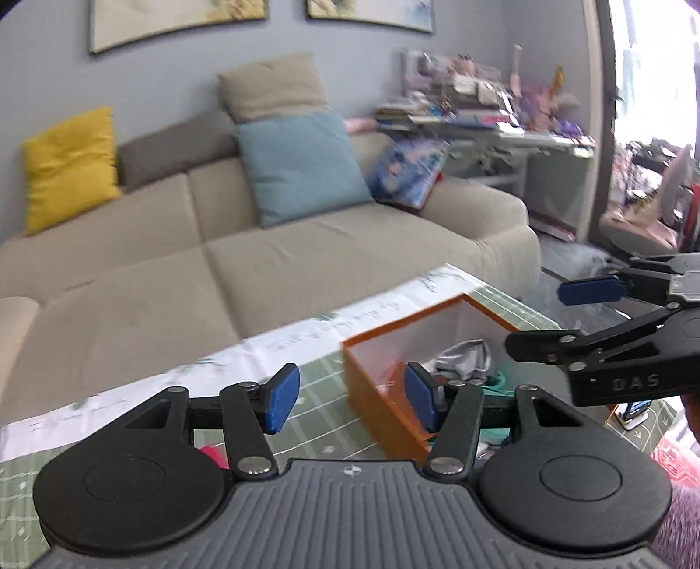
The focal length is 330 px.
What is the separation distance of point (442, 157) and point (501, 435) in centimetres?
103.6

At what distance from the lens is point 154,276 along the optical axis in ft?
2.699

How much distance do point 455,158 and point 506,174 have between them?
78.0cm

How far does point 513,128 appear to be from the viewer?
41.68 inches

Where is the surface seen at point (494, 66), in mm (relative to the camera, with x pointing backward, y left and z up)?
(-1661, -951, 1516)

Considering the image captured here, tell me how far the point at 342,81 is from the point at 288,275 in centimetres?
109.3

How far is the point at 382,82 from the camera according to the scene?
1.393m

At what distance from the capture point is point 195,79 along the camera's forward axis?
39.03 inches

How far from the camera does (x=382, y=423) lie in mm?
349

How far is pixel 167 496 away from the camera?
0.146ft

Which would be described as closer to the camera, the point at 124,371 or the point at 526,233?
the point at 124,371

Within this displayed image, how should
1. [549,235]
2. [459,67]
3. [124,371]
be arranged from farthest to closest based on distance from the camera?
[549,235]
[459,67]
[124,371]

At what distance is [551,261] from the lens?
62.31 inches

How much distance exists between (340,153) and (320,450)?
104.3 cm

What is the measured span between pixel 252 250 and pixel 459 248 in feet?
1.920

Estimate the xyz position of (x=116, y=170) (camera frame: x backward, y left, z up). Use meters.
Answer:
(-0.925, 0.883, 0.454)

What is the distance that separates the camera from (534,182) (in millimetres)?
1928

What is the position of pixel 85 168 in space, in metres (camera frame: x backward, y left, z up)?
(-0.815, 0.961, 0.444)

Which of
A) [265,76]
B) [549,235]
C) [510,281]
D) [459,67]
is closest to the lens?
[510,281]

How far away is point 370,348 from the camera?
0.420 m

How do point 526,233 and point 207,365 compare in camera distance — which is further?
point 526,233

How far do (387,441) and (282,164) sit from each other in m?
0.974

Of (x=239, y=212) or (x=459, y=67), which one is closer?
(x=239, y=212)
